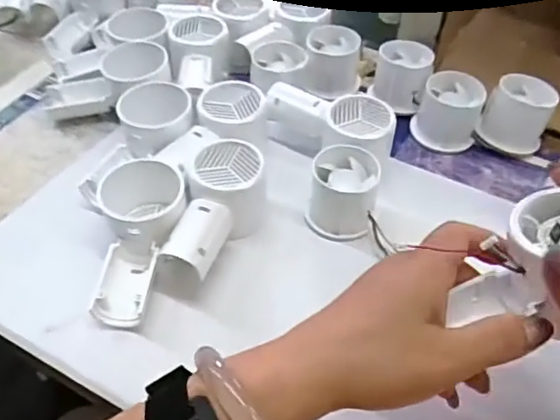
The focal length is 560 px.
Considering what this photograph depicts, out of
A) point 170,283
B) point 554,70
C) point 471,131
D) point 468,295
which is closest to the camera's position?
point 468,295

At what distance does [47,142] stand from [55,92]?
0.169ft

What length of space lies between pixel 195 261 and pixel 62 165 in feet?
0.615

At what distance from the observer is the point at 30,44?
61.9 cm

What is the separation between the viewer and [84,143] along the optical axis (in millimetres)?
506

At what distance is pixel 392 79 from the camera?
20.08 inches

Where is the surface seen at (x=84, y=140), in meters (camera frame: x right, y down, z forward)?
(-0.176, -0.062, 0.509)

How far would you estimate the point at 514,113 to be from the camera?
1.597 ft

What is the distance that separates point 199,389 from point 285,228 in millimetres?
198

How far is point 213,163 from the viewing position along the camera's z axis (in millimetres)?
421

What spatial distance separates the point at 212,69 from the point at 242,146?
0.134 metres

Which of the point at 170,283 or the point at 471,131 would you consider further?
the point at 471,131

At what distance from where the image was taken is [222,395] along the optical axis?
9.57 inches

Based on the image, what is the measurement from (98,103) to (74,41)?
103 millimetres

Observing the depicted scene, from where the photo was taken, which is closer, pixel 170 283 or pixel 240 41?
pixel 170 283

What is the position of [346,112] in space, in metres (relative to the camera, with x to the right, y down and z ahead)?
(0.054, -0.079, 0.457)

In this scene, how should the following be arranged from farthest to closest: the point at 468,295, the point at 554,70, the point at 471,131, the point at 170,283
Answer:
the point at 554,70
the point at 471,131
the point at 170,283
the point at 468,295

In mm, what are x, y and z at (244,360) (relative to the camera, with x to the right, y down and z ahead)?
(-16, 68, 256)

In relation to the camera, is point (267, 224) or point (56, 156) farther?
point (56, 156)

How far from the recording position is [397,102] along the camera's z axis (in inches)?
20.37

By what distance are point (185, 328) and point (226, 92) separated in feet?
0.663

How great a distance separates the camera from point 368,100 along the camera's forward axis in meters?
0.469

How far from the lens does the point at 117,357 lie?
36.8cm
